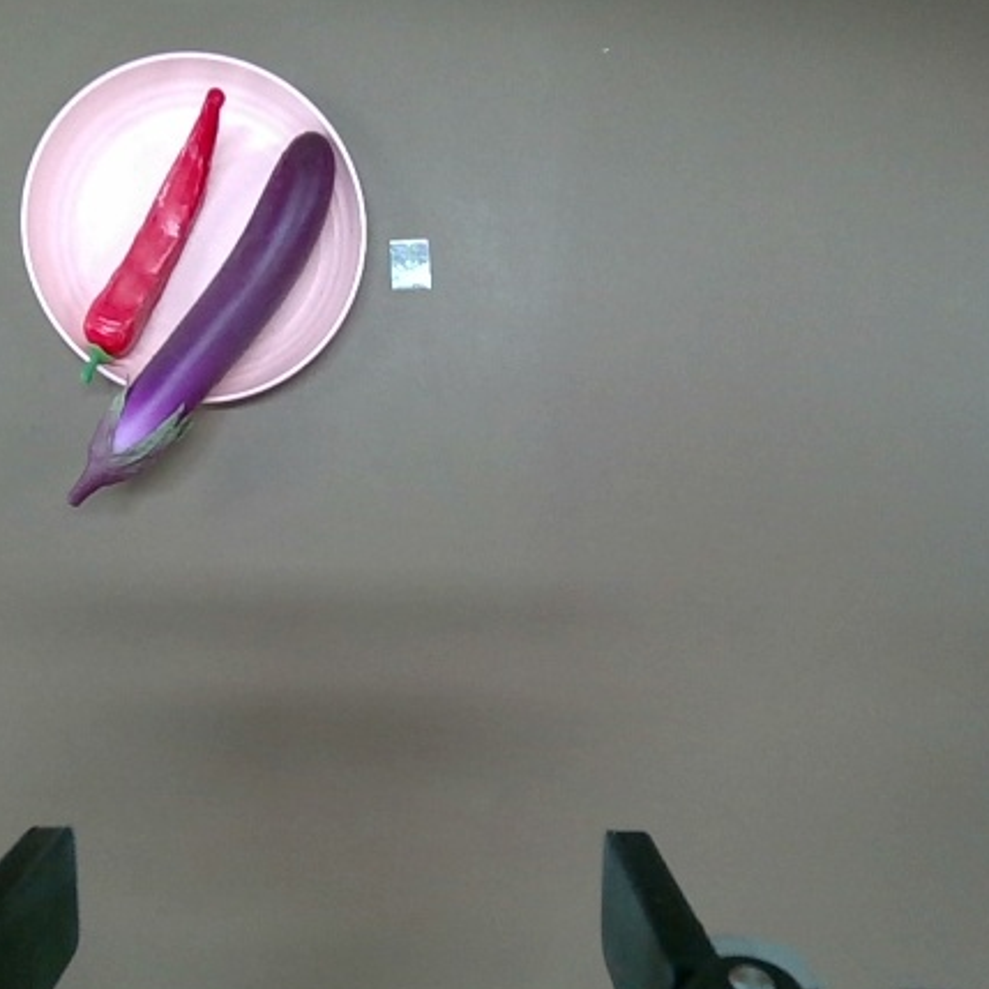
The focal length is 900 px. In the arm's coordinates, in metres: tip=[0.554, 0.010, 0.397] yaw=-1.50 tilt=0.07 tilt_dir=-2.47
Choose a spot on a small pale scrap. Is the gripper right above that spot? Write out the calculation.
Small pale scrap: pixel (409, 254)
Going straight down, the gripper lands at: (358, 521)
Gap right in the image ≈ 0.036 m
Gap up in the image ≈ 0.163 m
Image right, in the arm's axes = (cos(yaw), sin(yaw)) = (cos(-1.50), sin(-1.50)) = (0.071, -0.997)
Image up, in the arm's axes = (-sin(yaw), cos(yaw)) = (0.997, 0.071)
Move = gap right · image right + gap up · image up = 0.036 · (0.071, -0.997) + 0.163 · (0.997, 0.071) = (0.165, -0.024) m
Target = tip + move = (0.554, 0.010) + (0.165, -0.024) = (0.719, -0.014) m
Distance to move = √(0.165² + (-0.024)²) = 0.167 m
Lined up (within 0.02 m)? 0.167 ≥ 0.02, so no
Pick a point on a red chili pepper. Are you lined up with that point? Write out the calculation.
Red chili pepper: pixel (123, 307)
Going straight down, the gripper lands at: (358, 521)
Gap right in the image ≈ -0.131 m
Gap up in the image ≈ 0.132 m
Image right, in the arm's axes = (cos(yaw), sin(yaw)) = (cos(-1.50), sin(-1.50)) = (0.071, -0.997)
Image up, in the arm's axes = (-sin(yaw), cos(yaw)) = (0.997, 0.071)
Move = gap right · image right + gap up · image up = -0.131 · (0.071, -0.997) + 0.132 · (0.997, 0.071) = (0.122, 0.140) m
Target = tip + move = (0.554, 0.010) + (0.122, 0.140) = (0.676, 0.150) m
Distance to move = √(0.122² + 0.140²) = 0.186 m
Lined up (within 0.02 m)? 0.186 ≥ 0.02, so no
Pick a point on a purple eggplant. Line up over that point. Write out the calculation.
Purple eggplant: pixel (148, 416)
Going straight down, the gripper lands at: (358, 521)
Gap right in the image ≈ -0.114 m
Gap up in the image ≈ 0.070 m
Image right, in the arm's axes = (cos(yaw), sin(yaw)) = (cos(-1.50), sin(-1.50)) = (0.071, -0.997)
Image up, in the arm's axes = (-sin(yaw), cos(yaw)) = (0.997, 0.071)
Move = gap right · image right + gap up · image up = -0.114 · (0.071, -0.997) + 0.070 · (0.997, 0.071) = (0.062, 0.119) m
Target = tip + move = (0.554, 0.010) + (0.062, 0.119) = (0.616, 0.129) m
Distance to move = √(0.062² + 0.119²) = 0.134 m
Lined up before moving (within 0.02 m)? 0.134 ≥ 0.02, so no
